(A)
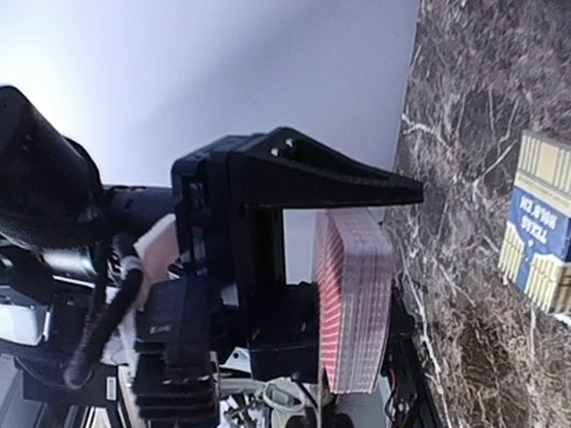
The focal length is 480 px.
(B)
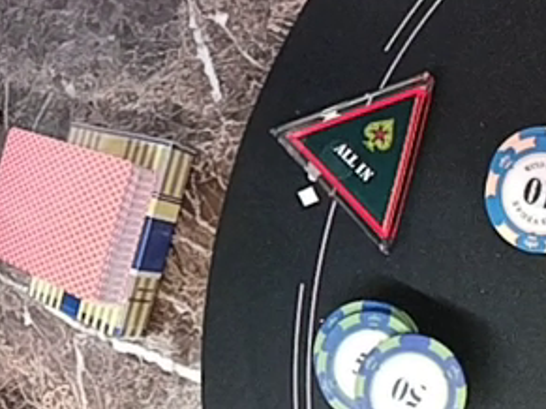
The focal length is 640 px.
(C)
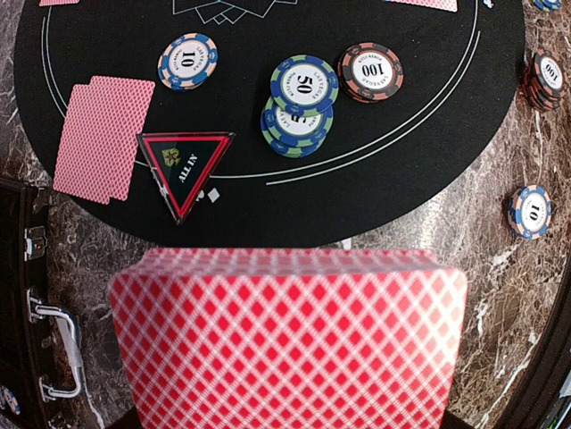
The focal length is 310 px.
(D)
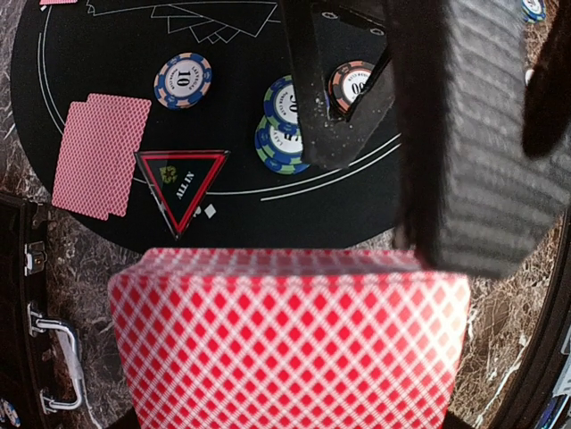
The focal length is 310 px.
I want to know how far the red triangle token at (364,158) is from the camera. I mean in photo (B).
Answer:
24.8 cm
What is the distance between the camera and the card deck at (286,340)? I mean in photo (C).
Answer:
4.6 cm
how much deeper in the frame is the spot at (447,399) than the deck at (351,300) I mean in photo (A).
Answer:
23.5 cm
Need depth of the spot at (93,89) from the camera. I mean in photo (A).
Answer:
58.0 cm
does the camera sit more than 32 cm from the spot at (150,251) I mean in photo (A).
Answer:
Nope
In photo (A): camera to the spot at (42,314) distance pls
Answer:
45.3 cm
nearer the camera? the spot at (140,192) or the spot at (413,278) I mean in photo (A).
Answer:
The spot at (140,192)
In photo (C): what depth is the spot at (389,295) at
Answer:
4.4 cm
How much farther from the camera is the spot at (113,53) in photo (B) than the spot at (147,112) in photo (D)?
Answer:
12.6 cm
